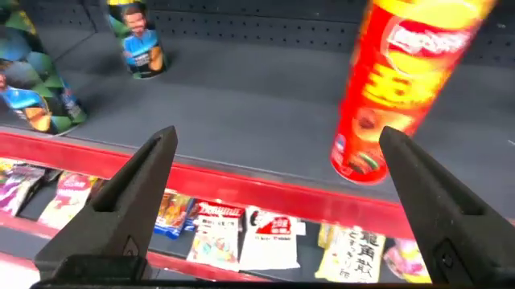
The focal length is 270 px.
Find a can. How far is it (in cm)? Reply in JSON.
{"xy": [133, 27], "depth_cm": 36.2}
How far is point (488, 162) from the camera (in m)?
0.298
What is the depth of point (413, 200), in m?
0.099
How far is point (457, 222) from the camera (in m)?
0.075
